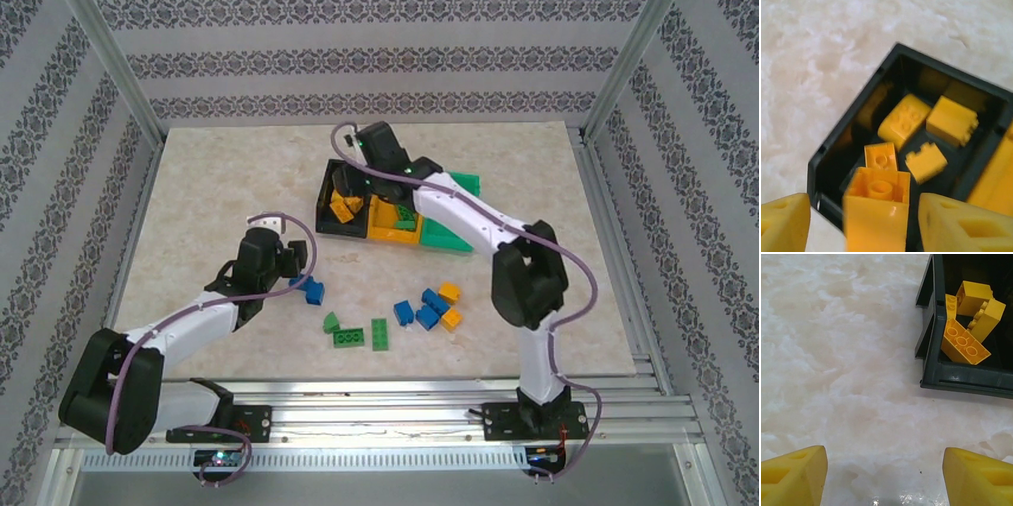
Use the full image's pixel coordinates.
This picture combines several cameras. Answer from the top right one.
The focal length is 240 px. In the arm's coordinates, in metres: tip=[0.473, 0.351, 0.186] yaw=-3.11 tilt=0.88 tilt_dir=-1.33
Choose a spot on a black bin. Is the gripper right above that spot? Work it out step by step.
Black bin: pixel (858, 112)
Where the gripper would land: (864, 205)
Error right in the picture ≈ -0.028 m
Error up in the picture ≈ 0.084 m
Picture right, in the arm's axes = (cos(yaw), sin(yaw)) = (cos(-3.11), sin(-3.11)) = (-1.000, -0.032)
Picture up, in the arm's axes = (-sin(yaw), cos(yaw)) = (0.032, -1.000)
Move = error right × picture right + error up × picture up = -0.028 × (-1.000, -0.032) + 0.084 × (0.032, -1.000) = (0.031, -0.083) m
Target = tip + move = (0.473, 0.351) + (0.031, -0.083) = (0.504, 0.268) m
Distance to move = √(0.031² + (-0.083)²) = 0.089 m
Lined up (within 0.02 m)? 0.089 ≥ 0.02, so no
